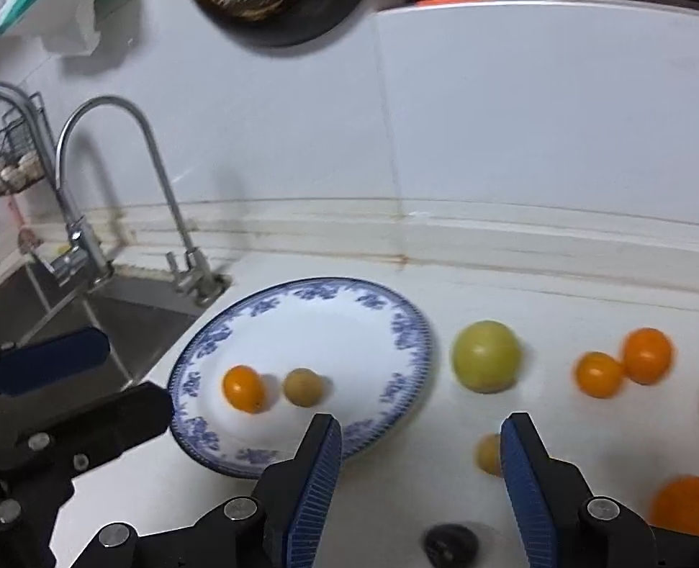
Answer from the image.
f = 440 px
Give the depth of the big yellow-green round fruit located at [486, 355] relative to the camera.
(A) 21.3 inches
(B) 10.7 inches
(B) 10.7 inches

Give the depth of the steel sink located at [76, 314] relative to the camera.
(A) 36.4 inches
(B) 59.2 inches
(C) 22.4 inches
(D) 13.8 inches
(C) 22.4 inches

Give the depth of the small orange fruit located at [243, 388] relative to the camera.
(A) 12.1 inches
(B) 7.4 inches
(A) 12.1 inches

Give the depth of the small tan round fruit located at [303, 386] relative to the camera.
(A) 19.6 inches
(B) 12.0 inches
(B) 12.0 inches

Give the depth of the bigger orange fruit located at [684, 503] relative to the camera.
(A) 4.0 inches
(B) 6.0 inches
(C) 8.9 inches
(B) 6.0 inches

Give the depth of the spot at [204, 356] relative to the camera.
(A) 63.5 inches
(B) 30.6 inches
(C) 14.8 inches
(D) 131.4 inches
(C) 14.8 inches

